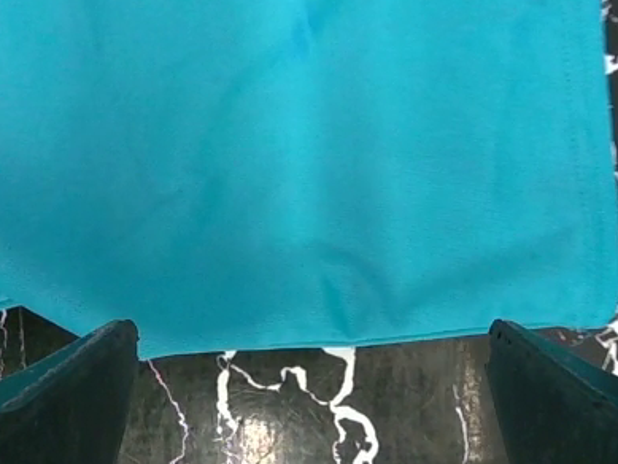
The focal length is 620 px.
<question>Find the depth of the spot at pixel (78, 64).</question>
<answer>0.234 metres</answer>
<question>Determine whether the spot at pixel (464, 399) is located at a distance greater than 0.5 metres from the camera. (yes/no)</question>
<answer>No</answer>
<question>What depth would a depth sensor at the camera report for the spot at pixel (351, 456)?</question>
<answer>0.262 metres</answer>
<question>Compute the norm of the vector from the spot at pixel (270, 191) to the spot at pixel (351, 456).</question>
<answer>0.118 metres</answer>
